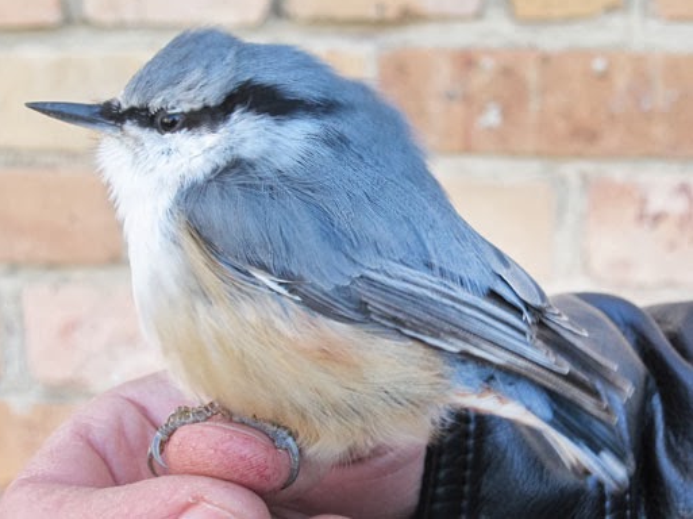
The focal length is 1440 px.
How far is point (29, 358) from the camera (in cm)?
32.9
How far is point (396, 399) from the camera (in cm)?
25.5
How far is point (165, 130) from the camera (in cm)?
26.9
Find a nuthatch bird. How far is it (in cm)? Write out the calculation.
Position in the image: (328, 265)
Edge pixels: (33, 103), (624, 484)
Size in pixels = √((624 - 33)² + (484 - 103)²) = 703 px
True size ≈ 12.5 cm
Depth = focal length × true size / size in pixels = 1440 × 12.5 / 703 = 25.6 cm
